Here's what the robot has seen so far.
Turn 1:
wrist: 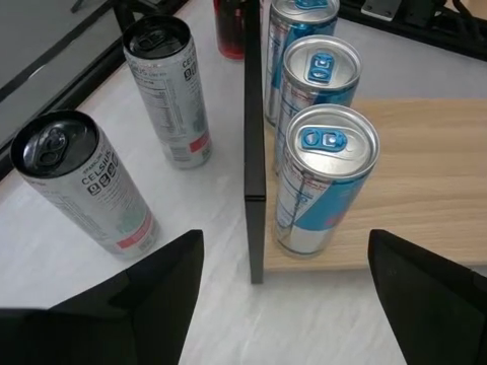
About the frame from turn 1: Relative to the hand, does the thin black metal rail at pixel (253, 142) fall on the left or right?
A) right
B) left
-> B
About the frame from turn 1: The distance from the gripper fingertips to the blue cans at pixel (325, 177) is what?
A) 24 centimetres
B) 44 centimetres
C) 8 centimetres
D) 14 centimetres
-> C
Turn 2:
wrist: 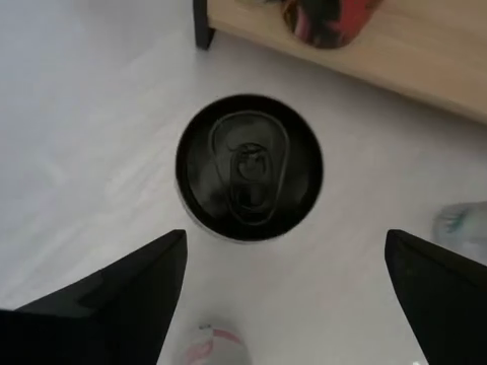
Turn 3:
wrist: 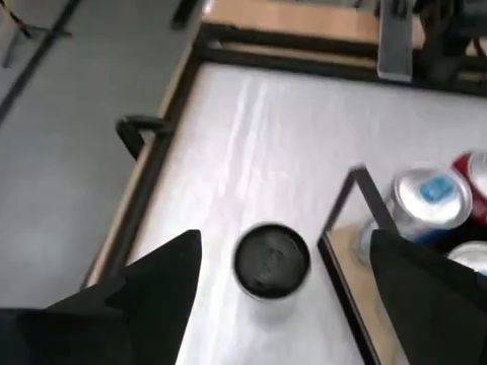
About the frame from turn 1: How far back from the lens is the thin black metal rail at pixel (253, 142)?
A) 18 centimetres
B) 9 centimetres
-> A
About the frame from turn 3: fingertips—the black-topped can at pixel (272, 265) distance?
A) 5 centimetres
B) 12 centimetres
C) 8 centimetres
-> B
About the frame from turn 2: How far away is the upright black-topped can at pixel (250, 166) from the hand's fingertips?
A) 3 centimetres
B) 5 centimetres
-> A
